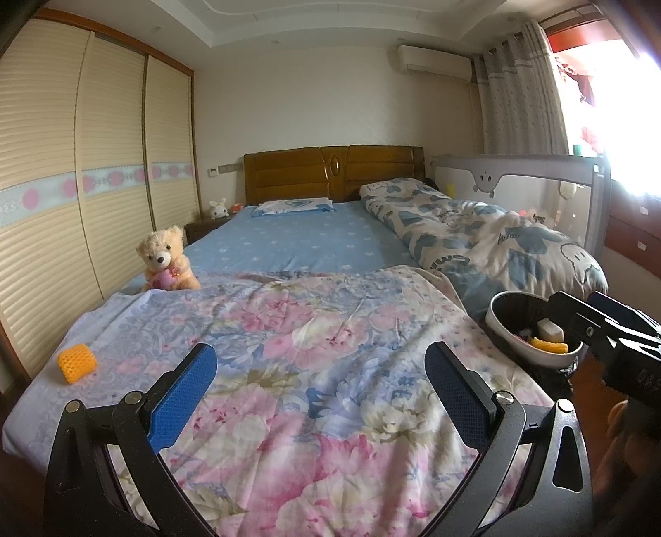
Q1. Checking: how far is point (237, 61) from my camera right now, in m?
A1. It's about 1.930 m away.

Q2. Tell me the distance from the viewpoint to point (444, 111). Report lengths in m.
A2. 2.005 m.

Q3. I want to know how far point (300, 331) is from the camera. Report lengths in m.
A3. Approximately 0.391 m.

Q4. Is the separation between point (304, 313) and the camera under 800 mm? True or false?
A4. True.

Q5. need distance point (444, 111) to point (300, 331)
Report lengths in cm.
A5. They're about 271.4 cm apart.

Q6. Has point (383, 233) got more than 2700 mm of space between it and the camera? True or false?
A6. False.

